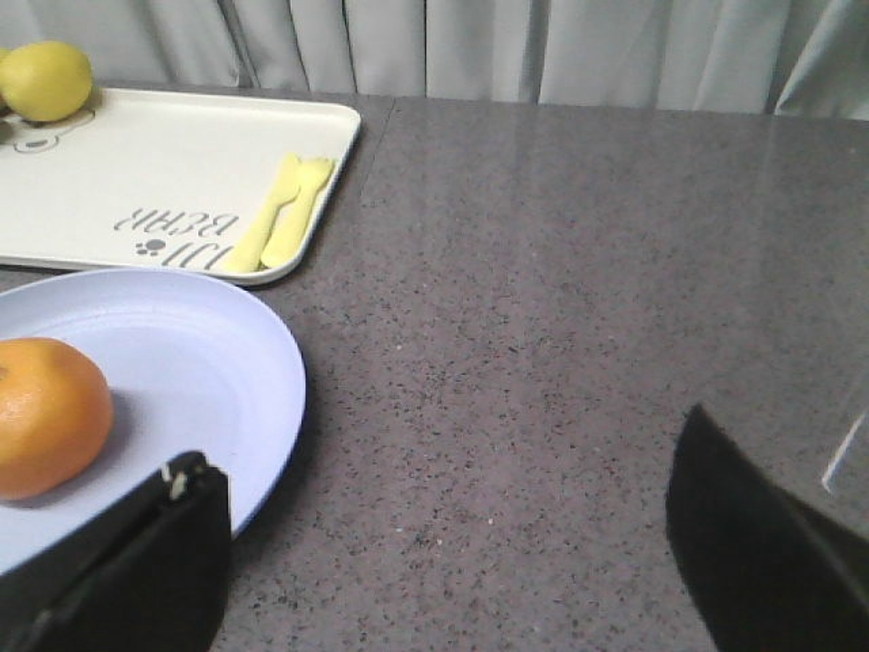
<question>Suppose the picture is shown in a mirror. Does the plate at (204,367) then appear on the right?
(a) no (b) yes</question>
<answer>b</answer>
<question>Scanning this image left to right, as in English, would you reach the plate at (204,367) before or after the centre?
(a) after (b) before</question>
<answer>b</answer>
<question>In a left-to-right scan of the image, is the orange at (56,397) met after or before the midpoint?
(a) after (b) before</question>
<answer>b</answer>
